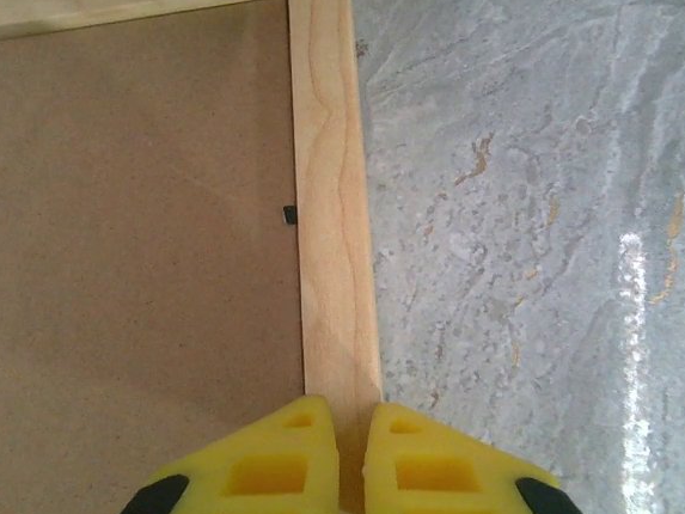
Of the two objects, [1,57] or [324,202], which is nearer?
[324,202]

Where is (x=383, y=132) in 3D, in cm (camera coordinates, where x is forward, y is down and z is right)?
(12.2, -3.2, 1.1)

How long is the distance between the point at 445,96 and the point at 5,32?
0.399 ft

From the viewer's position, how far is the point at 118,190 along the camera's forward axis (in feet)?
0.381

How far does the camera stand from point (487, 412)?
4.11 inches

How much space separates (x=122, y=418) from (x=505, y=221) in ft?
0.327

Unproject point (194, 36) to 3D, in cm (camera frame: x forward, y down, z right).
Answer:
(12.2, -5.8, -3.9)

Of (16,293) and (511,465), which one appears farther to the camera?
(16,293)

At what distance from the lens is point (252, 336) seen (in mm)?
105

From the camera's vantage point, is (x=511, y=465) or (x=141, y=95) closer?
(x=511, y=465)

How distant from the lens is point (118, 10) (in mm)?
123

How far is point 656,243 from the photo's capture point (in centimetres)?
10.7

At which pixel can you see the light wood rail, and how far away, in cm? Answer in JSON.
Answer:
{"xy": [334, 206], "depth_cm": 10.7}

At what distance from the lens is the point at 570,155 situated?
11.4 centimetres

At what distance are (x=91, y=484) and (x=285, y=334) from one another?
54mm

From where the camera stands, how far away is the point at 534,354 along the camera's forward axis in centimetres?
10.6

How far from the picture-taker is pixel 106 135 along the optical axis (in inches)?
4.71
